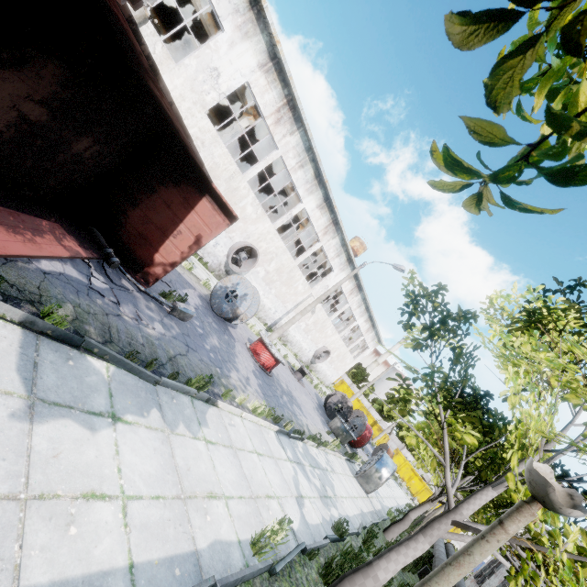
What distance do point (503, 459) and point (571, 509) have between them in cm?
542

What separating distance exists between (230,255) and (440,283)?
608 inches

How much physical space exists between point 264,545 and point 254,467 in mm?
1957

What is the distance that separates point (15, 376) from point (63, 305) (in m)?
1.71

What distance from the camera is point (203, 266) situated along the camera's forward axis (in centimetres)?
1847

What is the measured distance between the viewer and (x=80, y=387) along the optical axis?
3.71 metres

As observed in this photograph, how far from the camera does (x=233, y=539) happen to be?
423 centimetres

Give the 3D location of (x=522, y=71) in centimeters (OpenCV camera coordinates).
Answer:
(48, -47, 62)

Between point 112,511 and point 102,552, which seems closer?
point 102,552

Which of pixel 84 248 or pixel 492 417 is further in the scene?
pixel 84 248

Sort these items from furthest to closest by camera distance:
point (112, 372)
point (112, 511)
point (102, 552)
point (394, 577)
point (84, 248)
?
point (394, 577) > point (84, 248) > point (112, 372) > point (112, 511) > point (102, 552)

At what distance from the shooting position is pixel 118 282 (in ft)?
21.4

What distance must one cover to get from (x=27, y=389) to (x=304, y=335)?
27554 millimetres

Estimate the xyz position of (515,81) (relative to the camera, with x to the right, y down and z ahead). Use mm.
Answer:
(484, -464, 641)

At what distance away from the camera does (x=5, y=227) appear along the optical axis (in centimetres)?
437

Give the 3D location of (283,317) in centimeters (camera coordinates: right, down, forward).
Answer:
(-88, 221, 2672)

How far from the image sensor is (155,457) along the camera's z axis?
402 cm

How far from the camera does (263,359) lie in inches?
539

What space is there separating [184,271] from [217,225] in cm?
636

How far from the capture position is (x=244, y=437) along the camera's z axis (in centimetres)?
692

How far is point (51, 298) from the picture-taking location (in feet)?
14.4

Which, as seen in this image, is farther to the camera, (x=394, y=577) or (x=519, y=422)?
(x=394, y=577)

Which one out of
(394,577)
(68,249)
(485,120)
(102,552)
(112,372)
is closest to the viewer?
(485,120)
